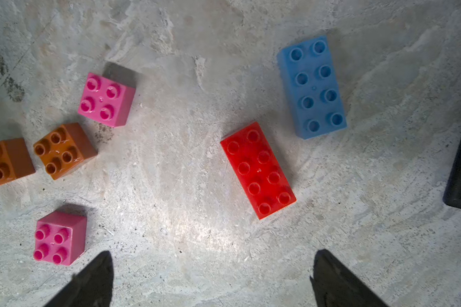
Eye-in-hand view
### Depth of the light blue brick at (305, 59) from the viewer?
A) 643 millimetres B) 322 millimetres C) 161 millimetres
C) 161 millimetres

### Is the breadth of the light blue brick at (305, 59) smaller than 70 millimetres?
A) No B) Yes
B) Yes

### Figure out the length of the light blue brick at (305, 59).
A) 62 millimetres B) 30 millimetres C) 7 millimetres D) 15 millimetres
A) 62 millimetres

